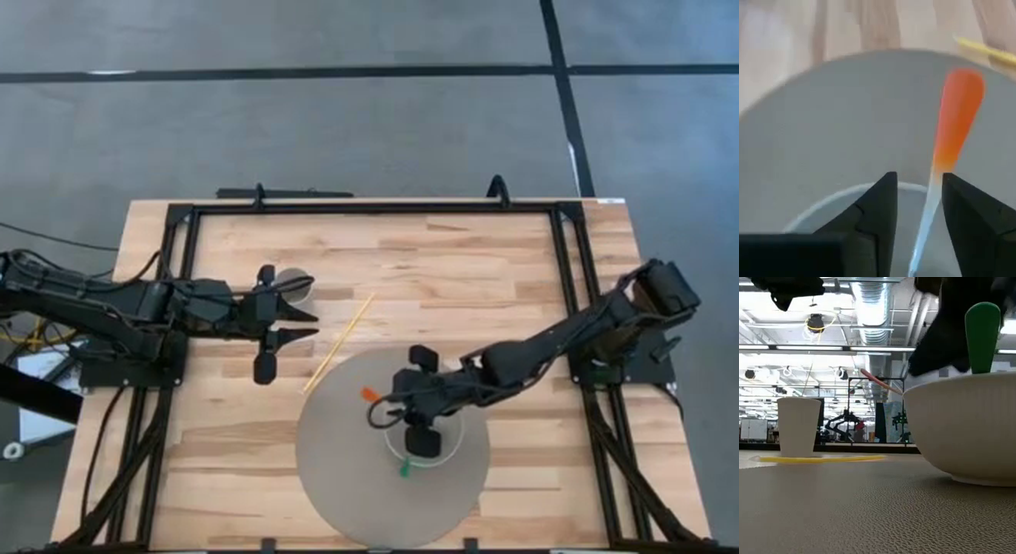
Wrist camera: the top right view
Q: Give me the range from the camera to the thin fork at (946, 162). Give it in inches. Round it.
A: ~8 inches
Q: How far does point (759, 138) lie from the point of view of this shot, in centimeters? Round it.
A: ~26 centimeters
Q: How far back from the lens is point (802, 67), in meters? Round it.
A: ~0.29 meters
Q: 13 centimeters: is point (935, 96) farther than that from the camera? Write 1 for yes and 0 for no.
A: 1
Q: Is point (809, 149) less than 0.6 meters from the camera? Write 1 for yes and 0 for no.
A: 1
